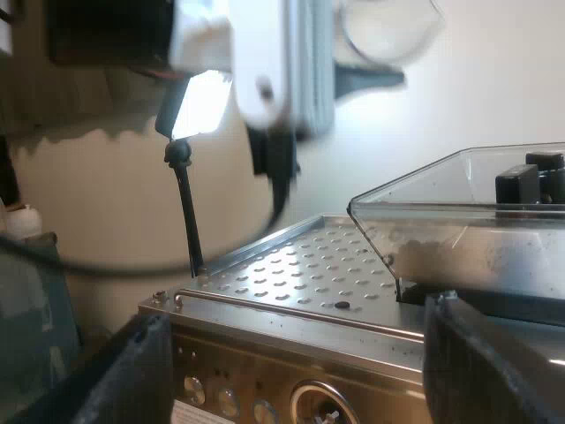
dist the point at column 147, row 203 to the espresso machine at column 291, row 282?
140.9 centimeters
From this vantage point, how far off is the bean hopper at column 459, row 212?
24.9 centimeters
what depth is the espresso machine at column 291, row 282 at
34.6 centimeters
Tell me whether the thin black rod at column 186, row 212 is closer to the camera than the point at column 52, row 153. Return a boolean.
true
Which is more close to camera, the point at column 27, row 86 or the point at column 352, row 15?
the point at column 352, row 15
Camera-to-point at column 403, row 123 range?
119.2 centimeters
